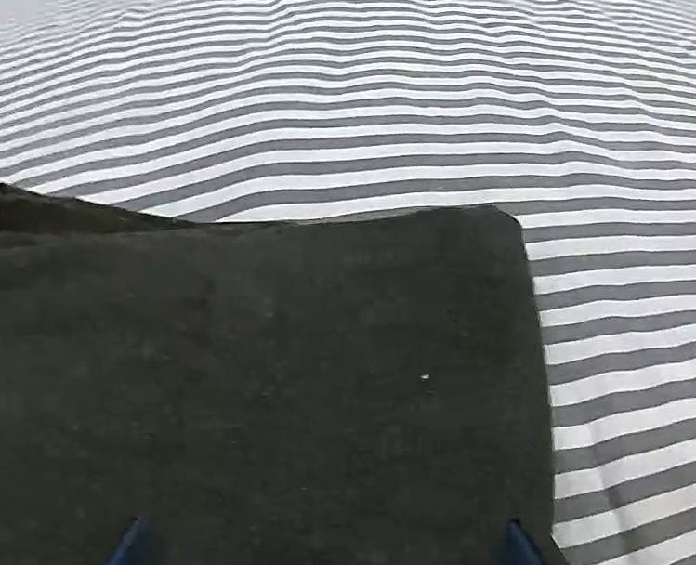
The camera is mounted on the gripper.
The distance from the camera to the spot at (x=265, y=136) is 11.6 inches.
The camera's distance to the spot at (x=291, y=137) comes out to 11.6 inches.
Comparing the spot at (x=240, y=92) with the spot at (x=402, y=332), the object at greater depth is the spot at (x=240, y=92).
